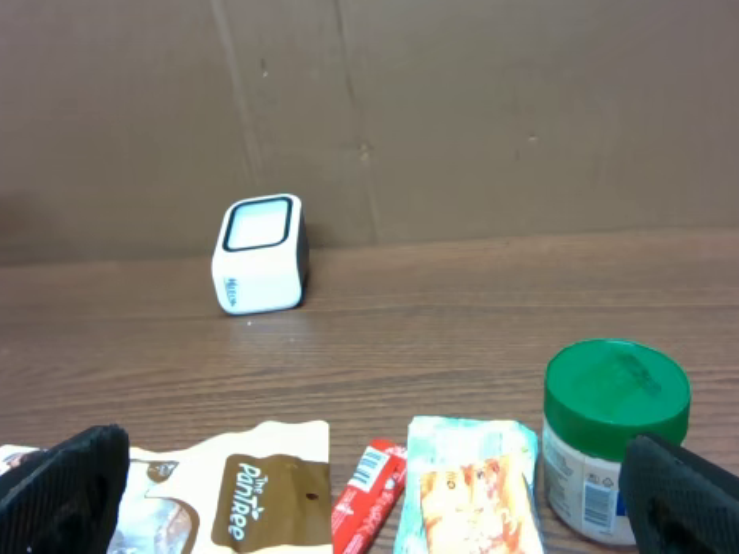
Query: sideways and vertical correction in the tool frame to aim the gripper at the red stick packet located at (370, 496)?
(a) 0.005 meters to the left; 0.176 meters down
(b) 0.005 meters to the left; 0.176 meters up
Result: (a)
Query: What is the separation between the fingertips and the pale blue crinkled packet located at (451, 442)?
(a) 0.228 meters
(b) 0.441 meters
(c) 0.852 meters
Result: (a)
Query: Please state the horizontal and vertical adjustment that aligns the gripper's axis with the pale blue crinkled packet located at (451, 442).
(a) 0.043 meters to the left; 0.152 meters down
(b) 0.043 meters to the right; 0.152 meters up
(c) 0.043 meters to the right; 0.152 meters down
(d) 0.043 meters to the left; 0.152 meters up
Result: (c)
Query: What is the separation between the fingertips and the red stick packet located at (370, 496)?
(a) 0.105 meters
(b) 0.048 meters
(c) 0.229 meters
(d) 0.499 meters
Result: (c)
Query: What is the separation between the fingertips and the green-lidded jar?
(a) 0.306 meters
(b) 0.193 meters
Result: (b)
